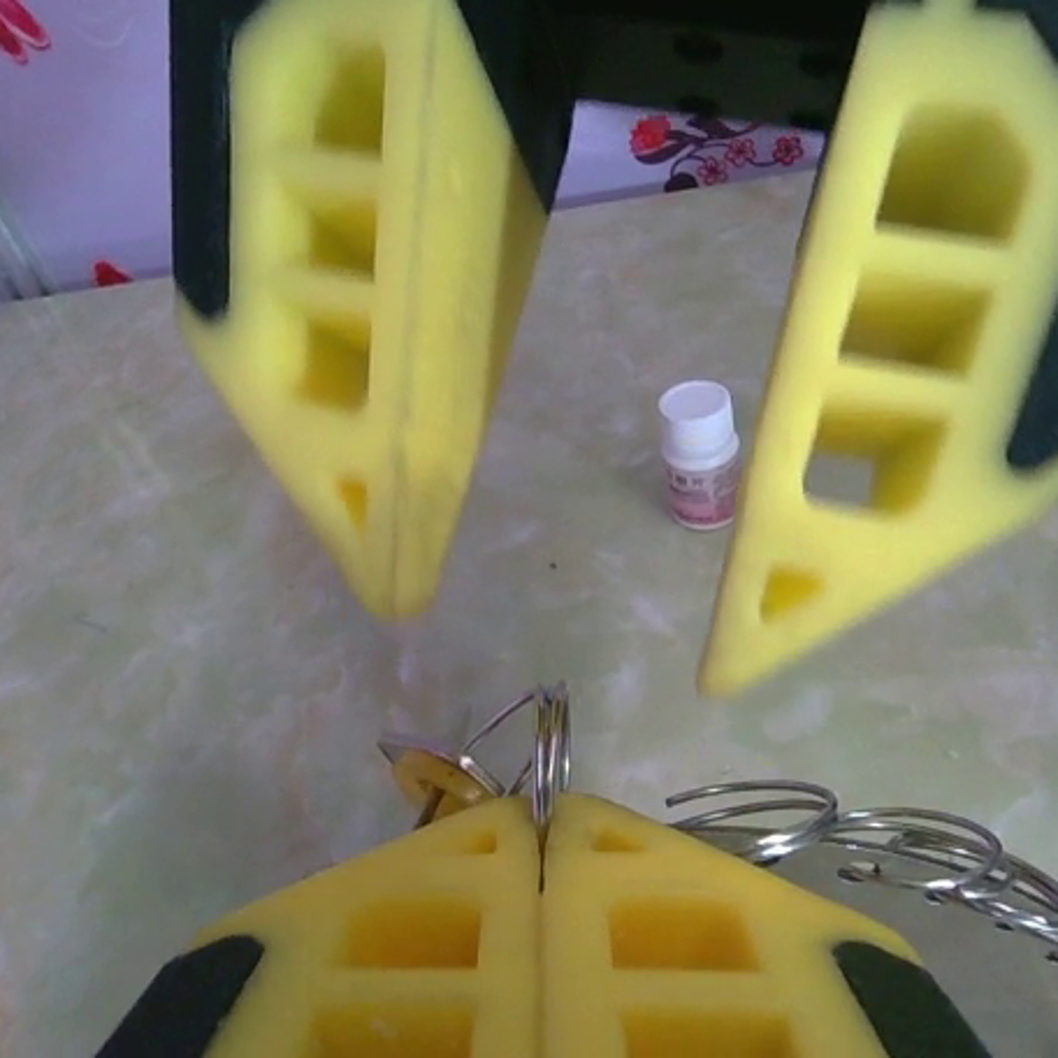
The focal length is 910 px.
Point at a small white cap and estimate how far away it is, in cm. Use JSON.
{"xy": [699, 430], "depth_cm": 31.8}
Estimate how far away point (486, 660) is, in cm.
32.1
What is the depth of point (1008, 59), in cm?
6.7
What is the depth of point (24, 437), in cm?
53.8
